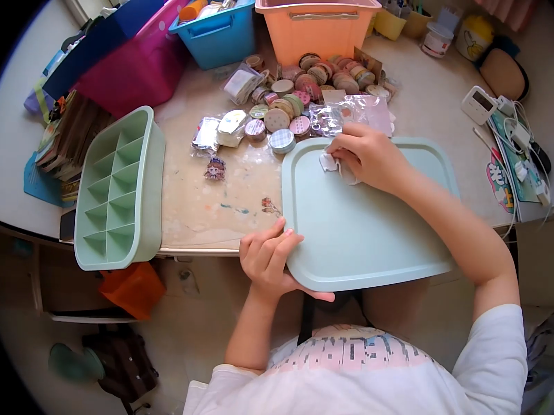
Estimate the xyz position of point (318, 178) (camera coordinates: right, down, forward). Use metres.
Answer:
(0.063, -0.045, 0.322)

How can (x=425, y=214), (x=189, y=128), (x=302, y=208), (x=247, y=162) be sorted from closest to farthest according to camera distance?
(x=425, y=214) < (x=302, y=208) < (x=247, y=162) < (x=189, y=128)

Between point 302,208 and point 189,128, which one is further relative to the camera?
point 189,128

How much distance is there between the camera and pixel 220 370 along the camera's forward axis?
28.1cm

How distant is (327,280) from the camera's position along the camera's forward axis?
27.8 centimetres

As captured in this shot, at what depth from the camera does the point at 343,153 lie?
0.307m

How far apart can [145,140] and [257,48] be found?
0.336 meters

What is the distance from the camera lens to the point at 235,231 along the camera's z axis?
0.319 meters

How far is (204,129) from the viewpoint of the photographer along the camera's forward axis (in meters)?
0.363

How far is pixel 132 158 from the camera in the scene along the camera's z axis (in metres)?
0.350

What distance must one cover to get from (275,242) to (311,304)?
332mm

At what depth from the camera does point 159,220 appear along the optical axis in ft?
1.097

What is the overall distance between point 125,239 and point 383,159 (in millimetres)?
452

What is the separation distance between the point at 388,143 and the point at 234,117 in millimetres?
246

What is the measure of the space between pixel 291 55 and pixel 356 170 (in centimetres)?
26.7

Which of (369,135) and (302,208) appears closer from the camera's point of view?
(369,135)

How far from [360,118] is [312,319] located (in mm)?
434

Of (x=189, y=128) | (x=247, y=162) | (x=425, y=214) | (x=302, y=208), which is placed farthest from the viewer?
(x=189, y=128)

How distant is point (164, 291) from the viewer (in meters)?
0.988

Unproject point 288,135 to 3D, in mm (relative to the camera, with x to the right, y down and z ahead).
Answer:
(17, -114, 326)

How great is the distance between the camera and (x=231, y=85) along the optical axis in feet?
1.141

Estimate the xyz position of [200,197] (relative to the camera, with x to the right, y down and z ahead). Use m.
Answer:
(-0.130, -0.017, 0.344)

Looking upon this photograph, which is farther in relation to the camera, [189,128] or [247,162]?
[189,128]
